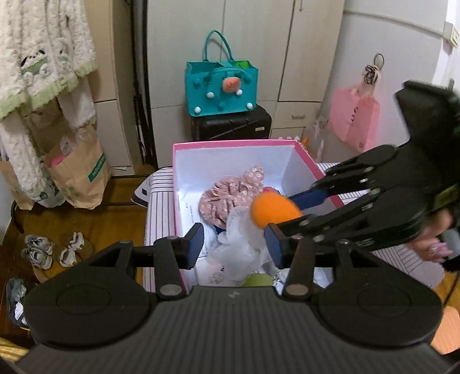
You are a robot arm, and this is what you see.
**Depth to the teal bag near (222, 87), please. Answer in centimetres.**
78.6 centimetres

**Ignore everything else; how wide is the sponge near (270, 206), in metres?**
0.044 metres

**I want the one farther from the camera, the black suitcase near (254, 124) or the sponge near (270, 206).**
The black suitcase

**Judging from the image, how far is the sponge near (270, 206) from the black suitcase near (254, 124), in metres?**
0.804 metres

